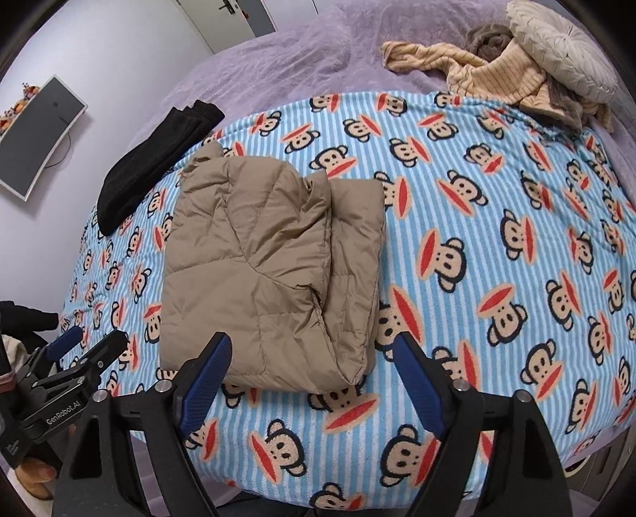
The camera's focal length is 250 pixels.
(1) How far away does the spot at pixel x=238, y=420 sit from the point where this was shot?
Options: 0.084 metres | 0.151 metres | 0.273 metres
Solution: 0.273 metres
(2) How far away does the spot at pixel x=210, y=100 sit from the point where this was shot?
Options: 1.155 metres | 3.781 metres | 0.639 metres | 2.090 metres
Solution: 0.639 metres
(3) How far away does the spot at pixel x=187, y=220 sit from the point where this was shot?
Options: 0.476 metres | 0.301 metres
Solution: 0.301 metres
